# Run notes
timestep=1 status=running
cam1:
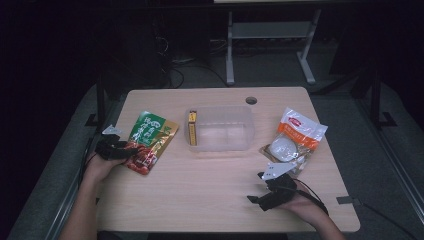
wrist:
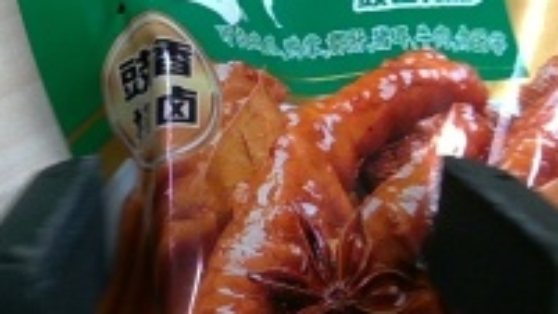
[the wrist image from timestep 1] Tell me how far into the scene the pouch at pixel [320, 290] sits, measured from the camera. It's roughly 3.8 in from the lens.
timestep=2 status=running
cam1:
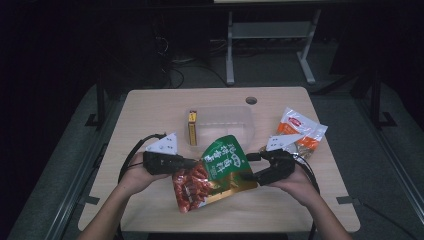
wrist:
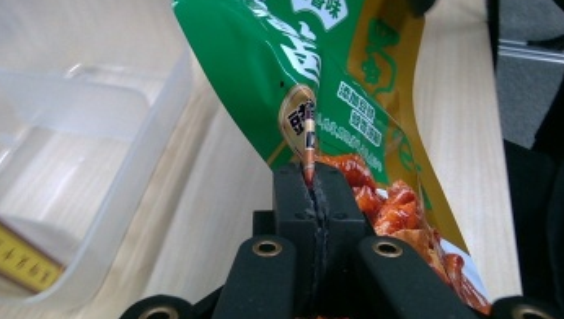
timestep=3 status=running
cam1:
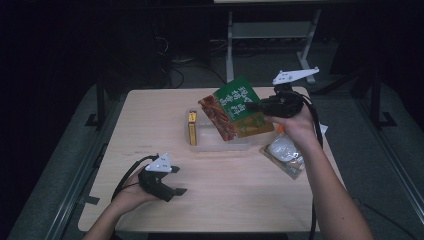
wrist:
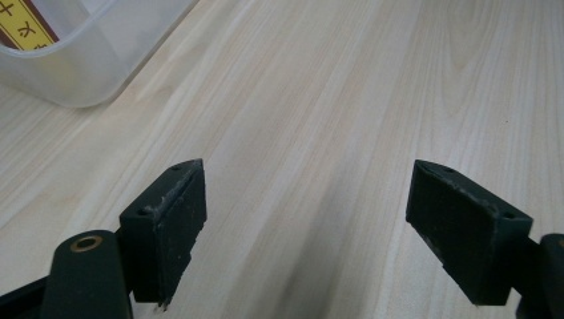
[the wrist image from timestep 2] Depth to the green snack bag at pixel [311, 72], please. Estimated at 5.1 in.
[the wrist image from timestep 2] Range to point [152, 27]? Around 11.8 in.
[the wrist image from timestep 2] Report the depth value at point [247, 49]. Looks like 4.7 in.
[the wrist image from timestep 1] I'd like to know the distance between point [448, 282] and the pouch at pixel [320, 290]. Roughly 0.8 in in a straight line.
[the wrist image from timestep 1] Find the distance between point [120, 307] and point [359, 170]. Best guess: 1.8 in.
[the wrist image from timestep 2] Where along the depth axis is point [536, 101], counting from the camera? 47.4 in, roughly.
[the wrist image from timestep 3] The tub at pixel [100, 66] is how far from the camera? Its depth is about 5.9 in.
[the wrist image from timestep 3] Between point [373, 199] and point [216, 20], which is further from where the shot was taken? Farther: point [216, 20]
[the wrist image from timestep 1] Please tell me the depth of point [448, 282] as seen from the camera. Roughly 3.4 in from the viewpoint.
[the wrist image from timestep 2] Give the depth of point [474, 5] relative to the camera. Depth: 15.4 in.
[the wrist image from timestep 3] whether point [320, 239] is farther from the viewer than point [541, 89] No
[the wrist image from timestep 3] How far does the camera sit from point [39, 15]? It's about 5.4 in away.
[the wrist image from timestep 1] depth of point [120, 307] I'd estimate 3.5 in.
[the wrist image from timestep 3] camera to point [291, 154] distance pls It's 6.4 in away.
